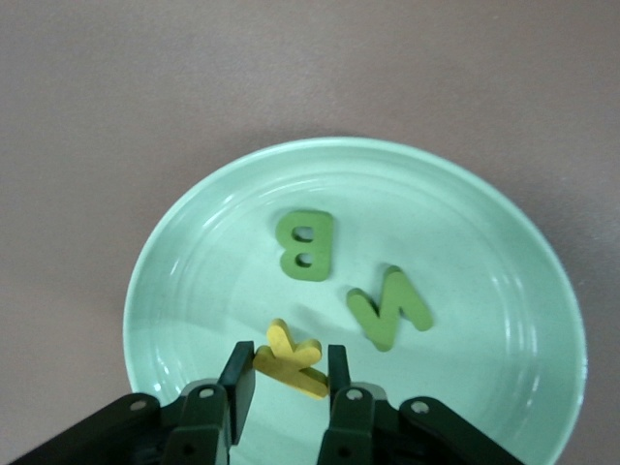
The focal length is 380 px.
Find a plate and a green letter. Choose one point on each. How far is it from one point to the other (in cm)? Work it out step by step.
Plate: pixel (500, 356), depth ≈ 17.3 cm
Green letter: pixel (304, 232), depth ≈ 17.2 cm
Offset across the image ≈ 10.7 cm
Depth offset = 17.3 - 17.2 = 0.1 cm
Total distance = sqrt(offset across the image^2 + depth offset^2) = sqrt(10.7^2 + 0.1^2) = 10.7 cm
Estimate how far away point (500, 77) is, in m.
0.153
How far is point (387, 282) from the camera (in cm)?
16.9
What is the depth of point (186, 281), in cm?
18.2
